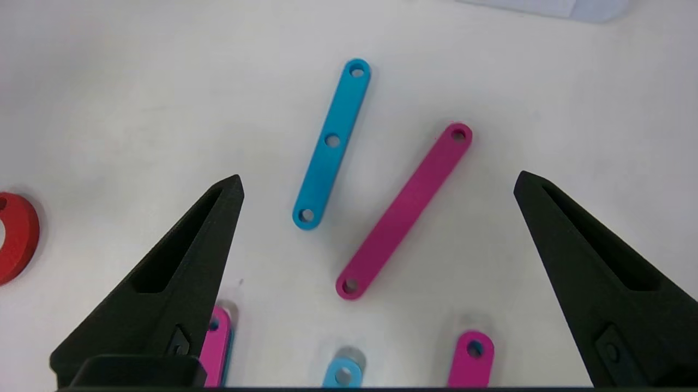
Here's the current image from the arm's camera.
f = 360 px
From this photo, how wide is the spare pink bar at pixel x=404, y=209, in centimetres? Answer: 1.7cm
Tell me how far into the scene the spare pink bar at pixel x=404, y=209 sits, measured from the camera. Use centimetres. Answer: 20.9cm
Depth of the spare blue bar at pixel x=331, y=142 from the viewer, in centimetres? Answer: 23.0cm
